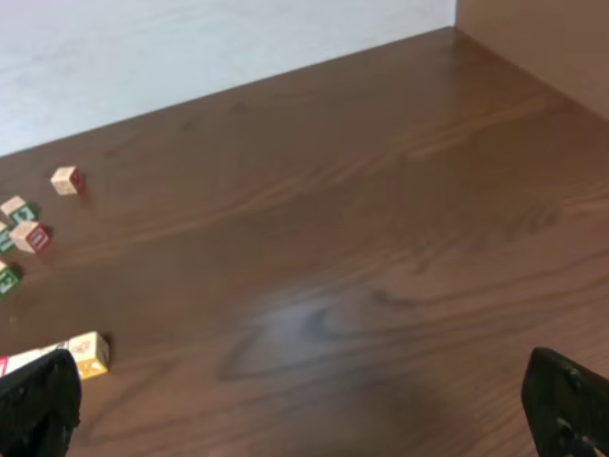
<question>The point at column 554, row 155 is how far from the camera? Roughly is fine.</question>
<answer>~577 millimetres.</answer>
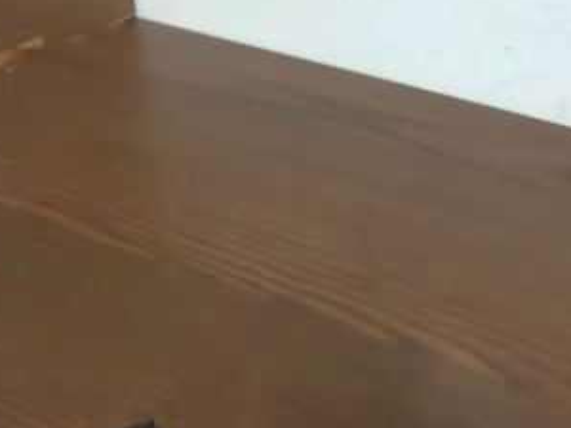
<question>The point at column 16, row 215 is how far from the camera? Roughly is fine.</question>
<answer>~440 millimetres.</answer>
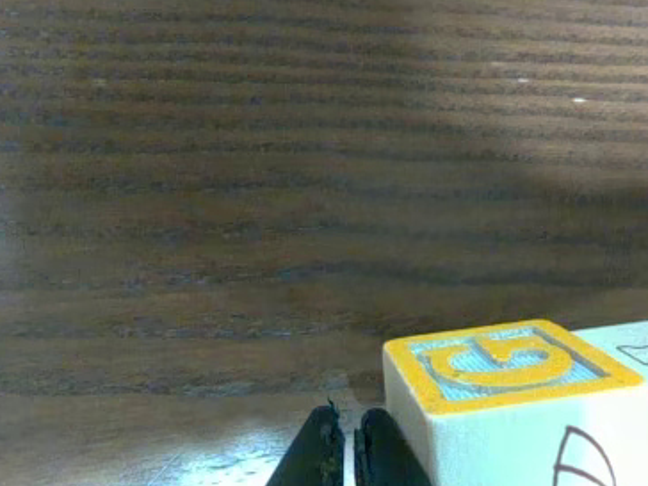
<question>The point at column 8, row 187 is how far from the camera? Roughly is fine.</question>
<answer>~96 millimetres.</answer>
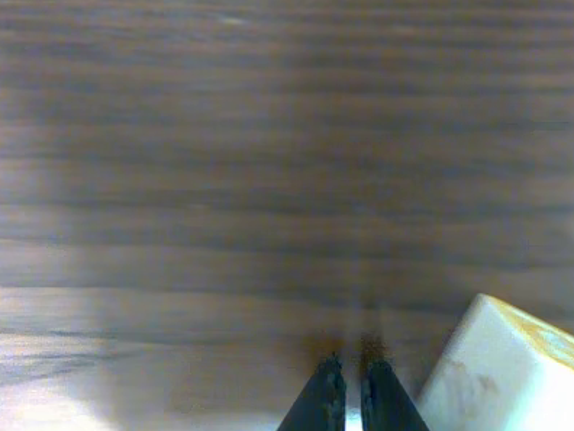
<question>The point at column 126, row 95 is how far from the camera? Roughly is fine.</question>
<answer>~91 millimetres.</answer>
